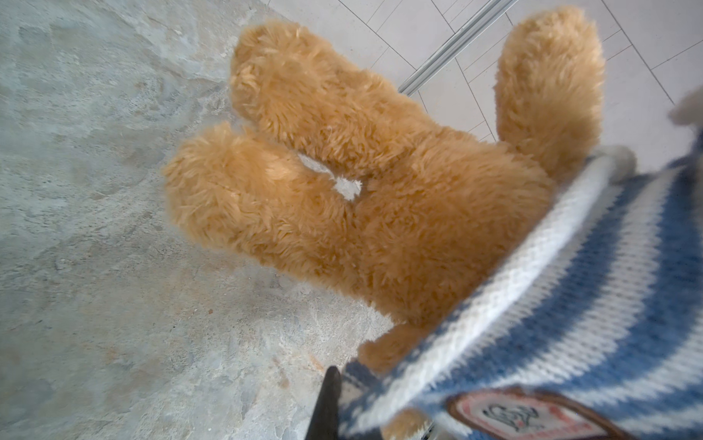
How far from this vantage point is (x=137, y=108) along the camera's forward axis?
248 mm

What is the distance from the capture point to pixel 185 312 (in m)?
0.209

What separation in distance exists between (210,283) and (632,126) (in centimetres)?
77.8

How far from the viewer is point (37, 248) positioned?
165 mm

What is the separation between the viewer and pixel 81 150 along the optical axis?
0.666 ft

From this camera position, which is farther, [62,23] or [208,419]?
[62,23]

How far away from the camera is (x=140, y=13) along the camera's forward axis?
0.958 feet

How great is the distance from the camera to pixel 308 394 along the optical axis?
25.5 centimetres

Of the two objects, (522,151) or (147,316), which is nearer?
(522,151)

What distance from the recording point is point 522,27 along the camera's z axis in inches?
4.25

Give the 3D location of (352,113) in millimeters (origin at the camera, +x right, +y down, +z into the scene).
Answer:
(0, -41, 109)

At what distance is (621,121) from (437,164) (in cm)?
68.9

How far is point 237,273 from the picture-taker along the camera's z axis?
25.2cm

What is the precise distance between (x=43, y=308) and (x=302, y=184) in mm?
195

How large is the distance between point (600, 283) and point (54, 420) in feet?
0.876

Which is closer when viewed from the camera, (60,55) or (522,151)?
(522,151)

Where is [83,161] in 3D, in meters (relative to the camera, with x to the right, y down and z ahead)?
(-0.216, -0.044, 0.201)

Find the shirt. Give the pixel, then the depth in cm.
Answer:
[584,305], 6.3 cm
